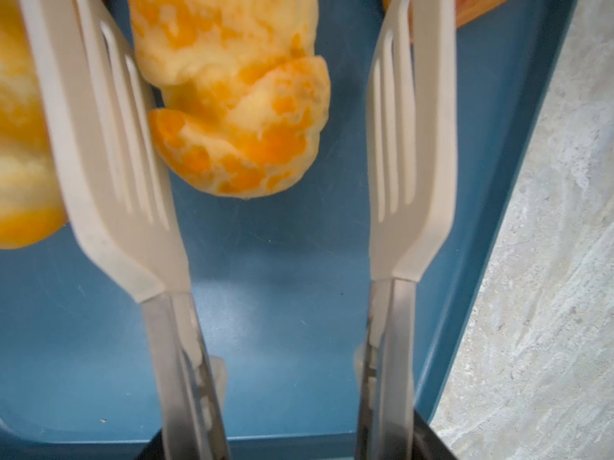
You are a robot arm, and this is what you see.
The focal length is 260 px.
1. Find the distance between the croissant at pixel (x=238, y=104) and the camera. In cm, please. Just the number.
7.9
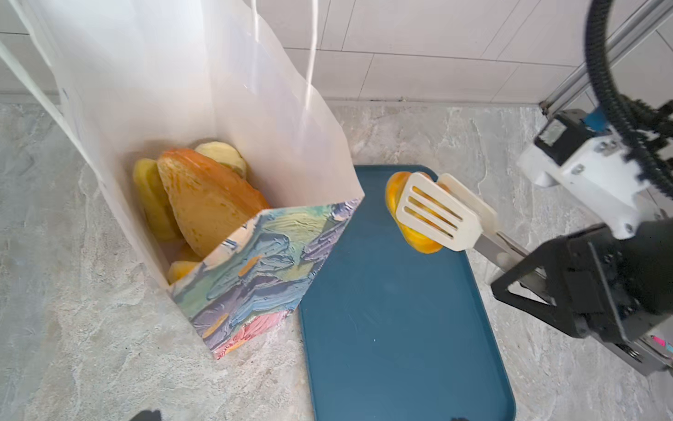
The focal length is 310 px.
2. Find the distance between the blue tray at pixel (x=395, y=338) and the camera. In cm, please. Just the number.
41.0
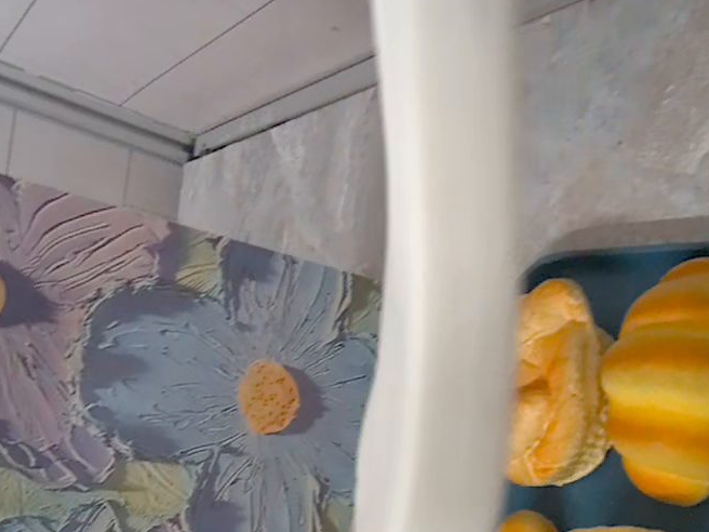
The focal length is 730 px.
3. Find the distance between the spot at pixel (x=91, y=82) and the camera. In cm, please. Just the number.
78.4
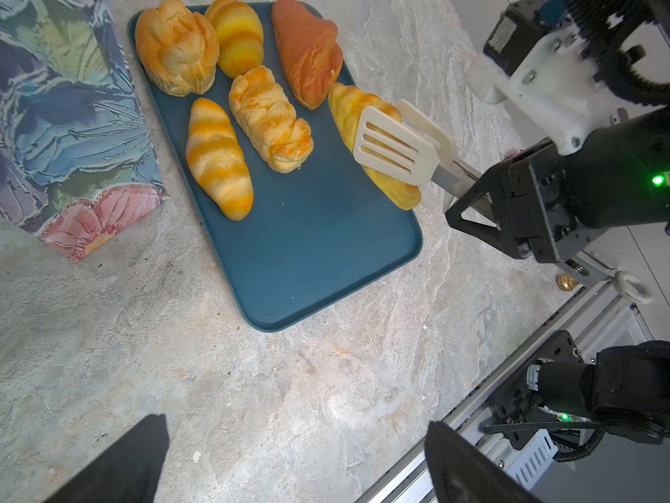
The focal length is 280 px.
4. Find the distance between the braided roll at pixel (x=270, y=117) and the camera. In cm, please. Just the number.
30.7
